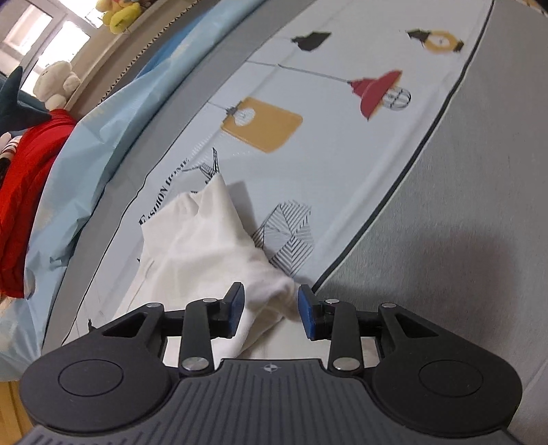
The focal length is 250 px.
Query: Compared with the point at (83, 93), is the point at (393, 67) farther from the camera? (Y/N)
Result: N
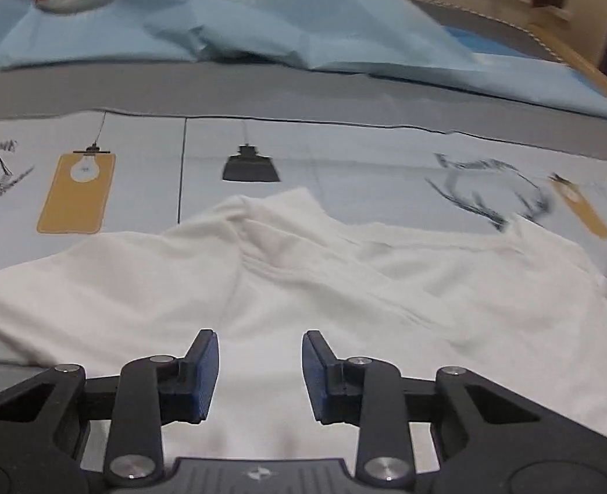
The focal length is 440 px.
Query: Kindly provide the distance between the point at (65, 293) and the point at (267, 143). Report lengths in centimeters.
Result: 27.1
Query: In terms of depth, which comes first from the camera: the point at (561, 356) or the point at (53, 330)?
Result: point at (53, 330)
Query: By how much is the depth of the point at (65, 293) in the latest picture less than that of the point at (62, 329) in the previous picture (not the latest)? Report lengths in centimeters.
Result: 15.5
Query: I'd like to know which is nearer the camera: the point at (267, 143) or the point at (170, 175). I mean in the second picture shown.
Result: point at (170, 175)
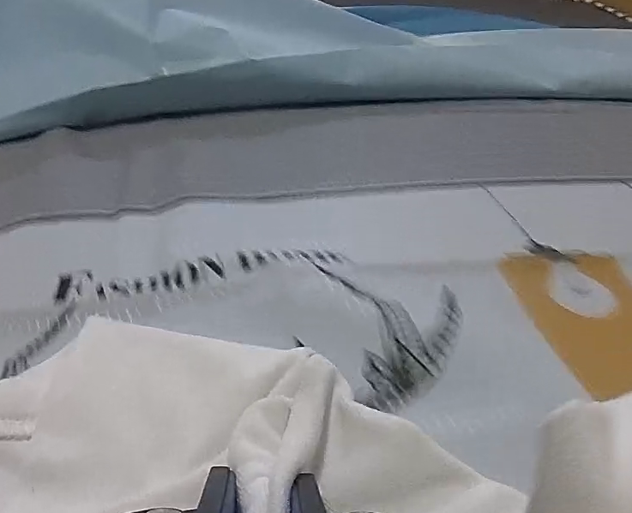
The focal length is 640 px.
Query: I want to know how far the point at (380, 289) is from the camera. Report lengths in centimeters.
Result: 24.1
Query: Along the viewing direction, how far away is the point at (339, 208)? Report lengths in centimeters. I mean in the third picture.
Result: 30.1
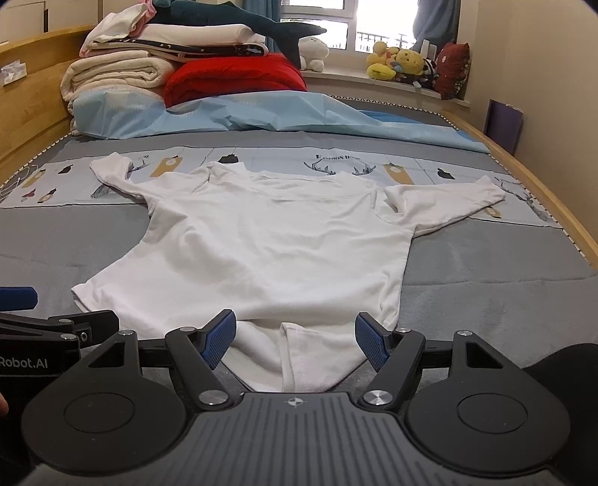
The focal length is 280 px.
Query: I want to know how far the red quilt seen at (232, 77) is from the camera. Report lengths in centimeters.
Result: 85.6
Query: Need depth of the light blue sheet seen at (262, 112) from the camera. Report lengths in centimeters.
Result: 89.3
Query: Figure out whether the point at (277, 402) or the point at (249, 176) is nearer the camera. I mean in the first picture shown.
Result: point at (277, 402)
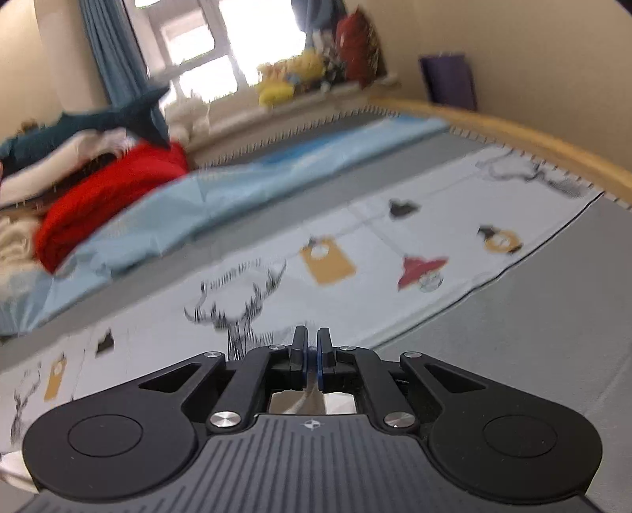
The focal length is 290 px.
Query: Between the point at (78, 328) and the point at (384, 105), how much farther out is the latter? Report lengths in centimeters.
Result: 58.6
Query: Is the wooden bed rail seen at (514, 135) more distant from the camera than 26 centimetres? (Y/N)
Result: Y
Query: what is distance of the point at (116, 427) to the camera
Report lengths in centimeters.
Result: 4.6
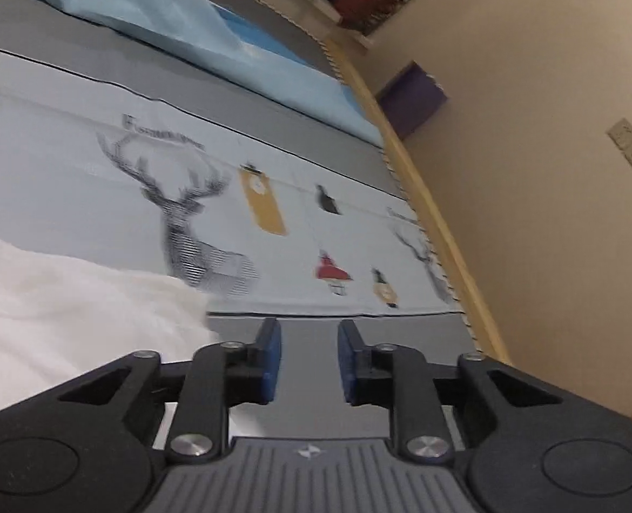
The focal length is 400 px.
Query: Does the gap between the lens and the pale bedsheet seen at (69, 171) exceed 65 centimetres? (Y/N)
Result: N
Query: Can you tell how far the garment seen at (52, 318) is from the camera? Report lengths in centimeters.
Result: 26.3
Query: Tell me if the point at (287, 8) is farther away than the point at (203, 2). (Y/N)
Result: Y
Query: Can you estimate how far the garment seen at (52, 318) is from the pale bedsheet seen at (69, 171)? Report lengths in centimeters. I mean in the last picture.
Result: 16.5
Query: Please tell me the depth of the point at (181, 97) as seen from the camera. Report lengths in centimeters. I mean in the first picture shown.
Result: 42.2
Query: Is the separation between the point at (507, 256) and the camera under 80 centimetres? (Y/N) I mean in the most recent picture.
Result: N
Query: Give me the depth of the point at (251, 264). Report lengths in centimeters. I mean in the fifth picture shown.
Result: 50.3
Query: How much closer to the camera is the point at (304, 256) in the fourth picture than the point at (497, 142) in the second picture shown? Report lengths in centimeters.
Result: 14.8
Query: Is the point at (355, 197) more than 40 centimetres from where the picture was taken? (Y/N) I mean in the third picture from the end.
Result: Y
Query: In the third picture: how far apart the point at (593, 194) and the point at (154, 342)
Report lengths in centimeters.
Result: 25.6
